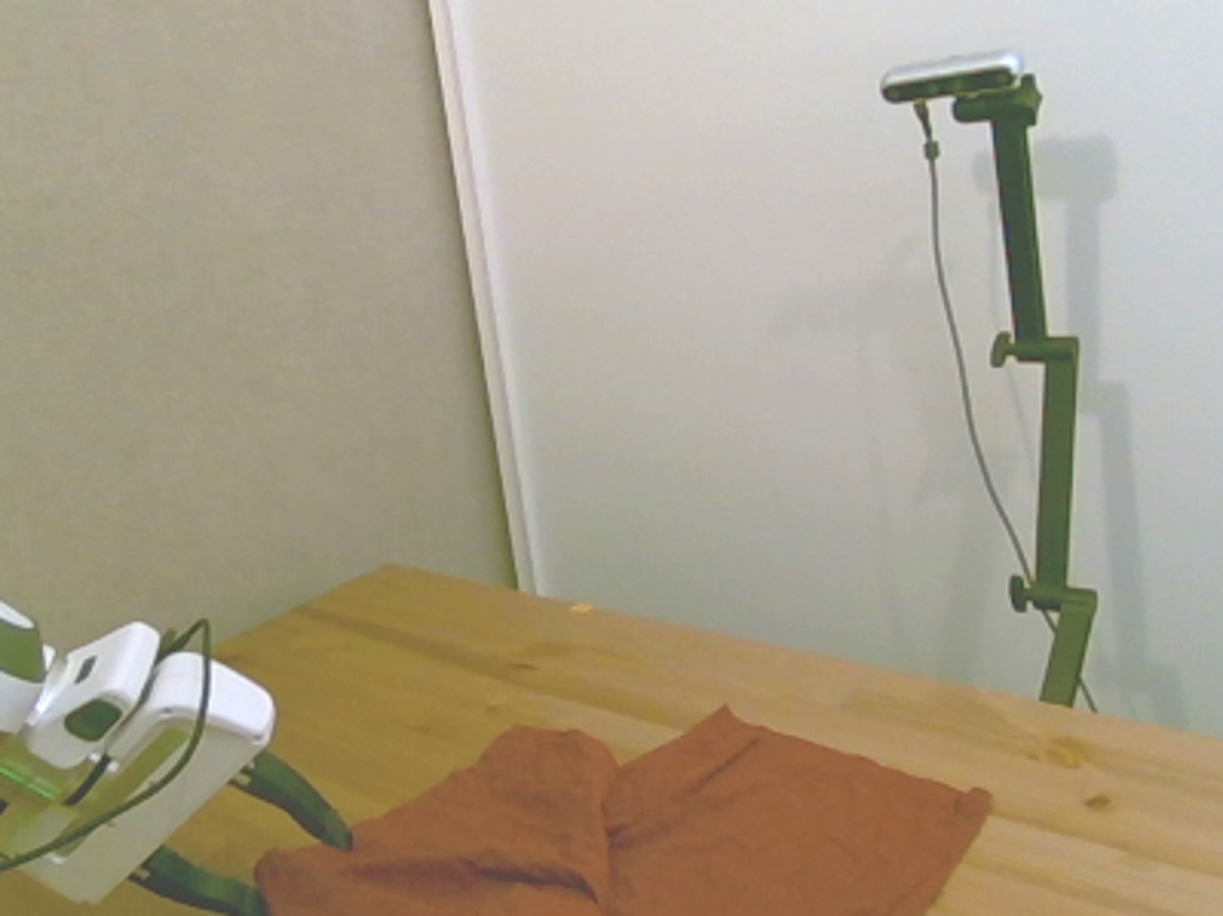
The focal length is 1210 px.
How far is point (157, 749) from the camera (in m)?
0.728
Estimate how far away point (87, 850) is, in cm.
76.3
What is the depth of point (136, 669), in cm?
70.3
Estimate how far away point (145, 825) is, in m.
0.755
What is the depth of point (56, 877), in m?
0.773
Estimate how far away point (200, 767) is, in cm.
73.3
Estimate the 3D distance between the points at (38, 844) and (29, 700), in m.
0.179
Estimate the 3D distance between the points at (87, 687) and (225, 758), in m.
0.092
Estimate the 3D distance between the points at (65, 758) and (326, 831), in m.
0.171
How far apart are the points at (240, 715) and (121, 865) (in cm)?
15.0
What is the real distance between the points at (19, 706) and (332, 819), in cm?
23.7
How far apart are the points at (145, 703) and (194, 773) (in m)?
0.066
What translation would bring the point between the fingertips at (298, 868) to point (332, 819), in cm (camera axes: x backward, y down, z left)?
1.7, -3.8, -2.6
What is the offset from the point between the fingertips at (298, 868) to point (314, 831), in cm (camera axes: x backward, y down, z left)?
3.2, -3.5, -1.7
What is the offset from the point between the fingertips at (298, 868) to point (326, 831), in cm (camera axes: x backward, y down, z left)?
3.0, -3.5, -2.4
